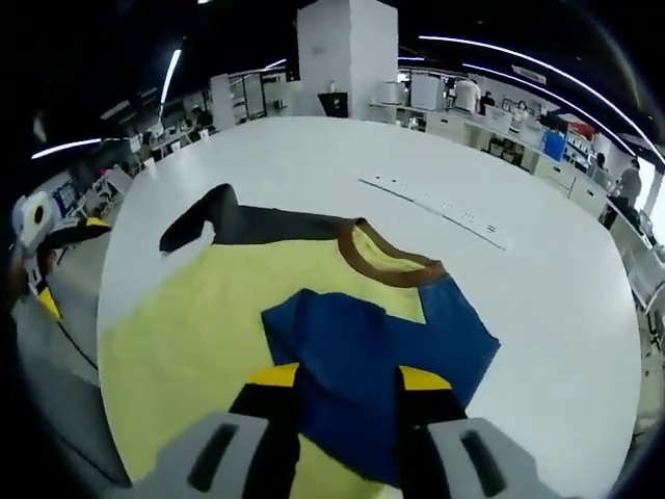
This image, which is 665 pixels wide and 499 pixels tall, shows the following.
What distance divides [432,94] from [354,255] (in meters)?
2.321

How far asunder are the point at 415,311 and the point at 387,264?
64 mm

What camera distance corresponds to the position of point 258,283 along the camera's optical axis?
0.759 feet

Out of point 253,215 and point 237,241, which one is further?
point 253,215

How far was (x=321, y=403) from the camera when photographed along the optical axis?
139mm

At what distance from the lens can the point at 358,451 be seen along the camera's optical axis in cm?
11.3

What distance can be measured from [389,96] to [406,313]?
2.601m

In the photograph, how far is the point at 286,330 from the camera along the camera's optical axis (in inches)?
7.04

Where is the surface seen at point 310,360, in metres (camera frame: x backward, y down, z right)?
(-0.160, 0.074, -0.027)

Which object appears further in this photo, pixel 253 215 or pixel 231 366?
pixel 253 215

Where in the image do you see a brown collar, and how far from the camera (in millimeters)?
[383, 262], 243 millimeters

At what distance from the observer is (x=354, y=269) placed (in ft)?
0.784

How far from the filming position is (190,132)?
125.95 inches

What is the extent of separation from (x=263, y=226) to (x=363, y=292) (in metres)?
0.184

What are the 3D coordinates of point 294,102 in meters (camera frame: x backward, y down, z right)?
(-2.602, -2.511, -0.771)

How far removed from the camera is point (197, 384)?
0.149 meters

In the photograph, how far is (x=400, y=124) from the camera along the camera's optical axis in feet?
8.817

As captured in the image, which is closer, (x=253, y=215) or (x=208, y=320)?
(x=208, y=320)

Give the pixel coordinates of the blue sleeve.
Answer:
(364, 353)
